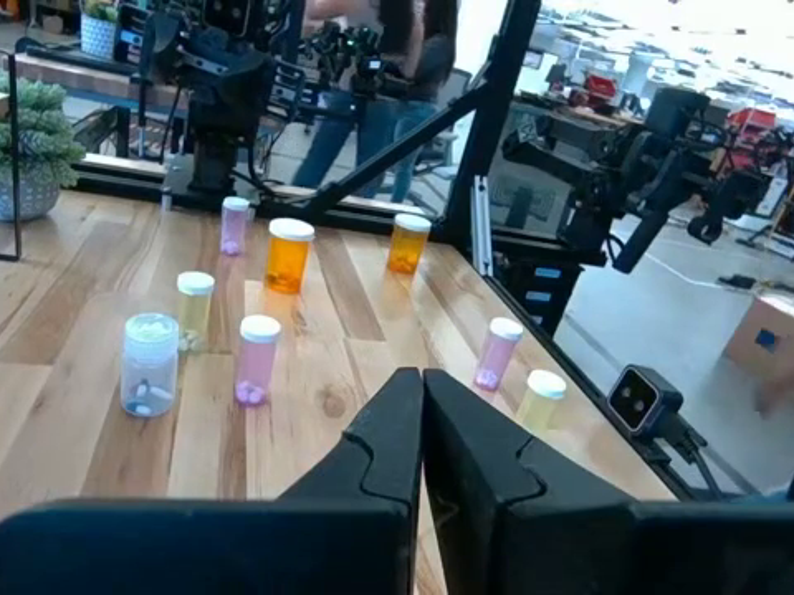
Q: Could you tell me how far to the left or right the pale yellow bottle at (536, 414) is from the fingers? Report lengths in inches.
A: Right by 4.2 inches.
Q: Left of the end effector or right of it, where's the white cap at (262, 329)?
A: Left.
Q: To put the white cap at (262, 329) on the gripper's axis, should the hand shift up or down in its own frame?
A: Down.
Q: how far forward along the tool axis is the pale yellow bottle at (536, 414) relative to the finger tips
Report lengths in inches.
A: 10.0 inches.
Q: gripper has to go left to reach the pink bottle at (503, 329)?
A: No.
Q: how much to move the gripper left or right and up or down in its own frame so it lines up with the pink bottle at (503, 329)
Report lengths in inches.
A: Right by 3.8 inches, down by 5.0 inches.
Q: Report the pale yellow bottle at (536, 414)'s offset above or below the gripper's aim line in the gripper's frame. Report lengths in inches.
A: Down by 6.3 inches.
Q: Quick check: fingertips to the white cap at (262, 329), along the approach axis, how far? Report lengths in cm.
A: 24.4 centimeters.
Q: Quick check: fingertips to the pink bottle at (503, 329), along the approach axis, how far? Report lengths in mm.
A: 335 millimeters.
